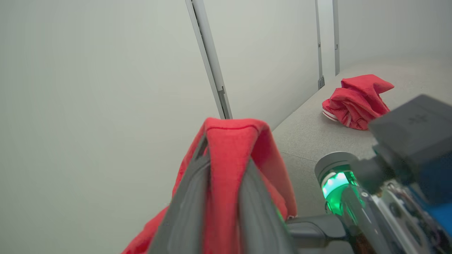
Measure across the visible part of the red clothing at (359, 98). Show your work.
Real size ≈ 14.5 cm
Opposite edges: (347, 126), (370, 74)
Apparent size = √((370 − 347)² + (126 − 74)²) = 57 px
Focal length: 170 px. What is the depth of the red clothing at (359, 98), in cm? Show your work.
Depth = focal length × real size / apparent size = 170 × 14.5 / 57 = 43.2 cm
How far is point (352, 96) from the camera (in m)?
0.427
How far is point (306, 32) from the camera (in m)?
1.202
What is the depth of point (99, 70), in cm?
45.8
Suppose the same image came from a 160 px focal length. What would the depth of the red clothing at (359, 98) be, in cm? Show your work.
Depth = focal length × real size / apparent size = 160 × 14.5 / 57 = 40.7 cm
